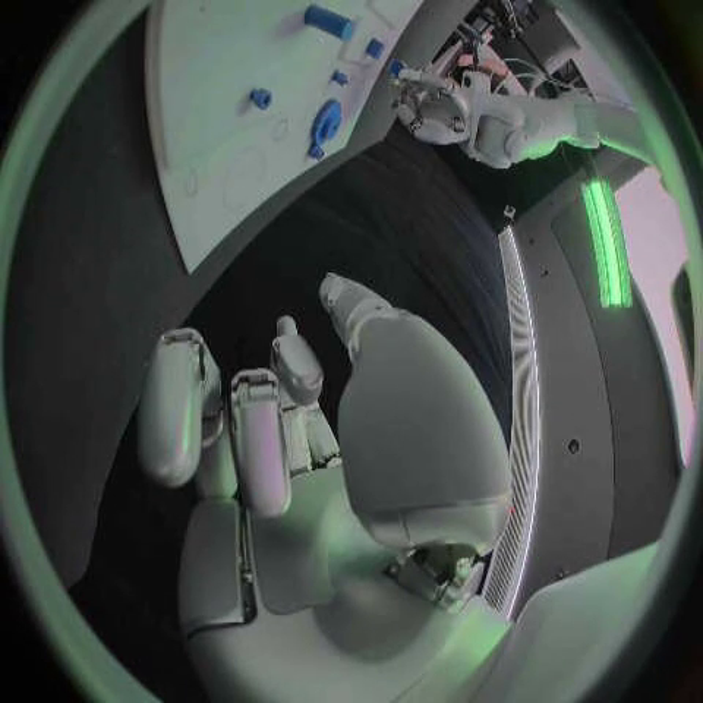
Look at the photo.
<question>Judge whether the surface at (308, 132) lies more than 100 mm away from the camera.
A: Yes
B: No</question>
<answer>A</answer>
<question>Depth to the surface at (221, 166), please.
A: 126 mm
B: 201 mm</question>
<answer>A</answer>
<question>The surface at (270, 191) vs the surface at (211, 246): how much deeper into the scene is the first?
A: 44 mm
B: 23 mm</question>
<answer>A</answer>
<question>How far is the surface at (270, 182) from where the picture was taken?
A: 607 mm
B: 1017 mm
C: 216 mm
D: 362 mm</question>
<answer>C</answer>
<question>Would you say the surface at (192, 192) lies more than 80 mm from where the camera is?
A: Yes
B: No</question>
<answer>A</answer>
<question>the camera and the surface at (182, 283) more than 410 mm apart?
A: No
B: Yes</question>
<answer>A</answer>
